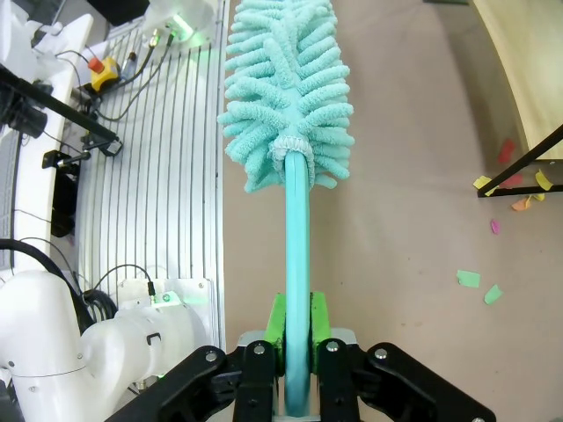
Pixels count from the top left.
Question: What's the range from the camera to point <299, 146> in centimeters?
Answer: 12.6

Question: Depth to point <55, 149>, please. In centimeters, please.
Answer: 67.4

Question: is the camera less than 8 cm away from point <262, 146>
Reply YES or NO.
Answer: NO

